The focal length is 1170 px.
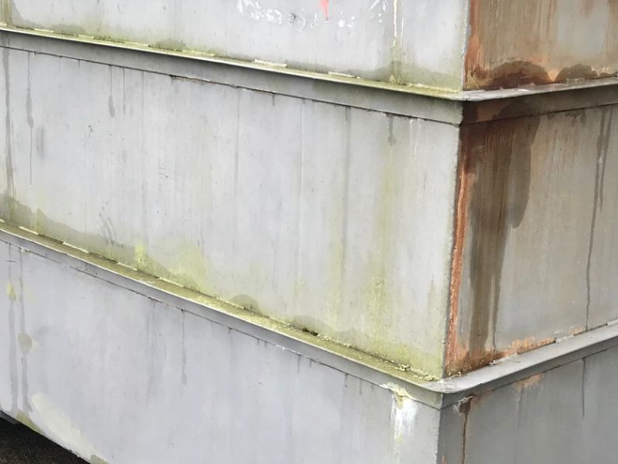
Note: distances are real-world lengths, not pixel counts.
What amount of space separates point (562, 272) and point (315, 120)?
2.29 feet

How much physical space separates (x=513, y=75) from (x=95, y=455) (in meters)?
1.92

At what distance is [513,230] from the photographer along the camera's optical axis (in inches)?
105

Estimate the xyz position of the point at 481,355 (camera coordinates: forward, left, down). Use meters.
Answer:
(2.68, -0.39, 0.28)

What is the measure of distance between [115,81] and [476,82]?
4.13 ft

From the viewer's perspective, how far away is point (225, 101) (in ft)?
9.85

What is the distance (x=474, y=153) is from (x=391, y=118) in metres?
0.21

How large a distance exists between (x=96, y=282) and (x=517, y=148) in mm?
1481

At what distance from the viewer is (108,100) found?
11.1 ft

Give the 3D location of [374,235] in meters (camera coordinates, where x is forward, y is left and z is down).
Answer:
(2.70, -0.15, 0.01)

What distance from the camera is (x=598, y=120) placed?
2.82 m

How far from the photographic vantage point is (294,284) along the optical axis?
9.58 feet

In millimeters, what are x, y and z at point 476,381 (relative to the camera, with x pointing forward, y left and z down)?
(2639, -375, 335)

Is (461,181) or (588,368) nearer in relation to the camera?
(461,181)

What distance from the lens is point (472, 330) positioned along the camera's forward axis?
2641 mm

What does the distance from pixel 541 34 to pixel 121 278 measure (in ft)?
4.79

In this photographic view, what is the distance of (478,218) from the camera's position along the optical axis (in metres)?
2.57

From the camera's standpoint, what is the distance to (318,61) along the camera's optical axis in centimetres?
274

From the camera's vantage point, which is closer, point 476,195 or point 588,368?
point 476,195

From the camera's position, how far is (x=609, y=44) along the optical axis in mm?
2798
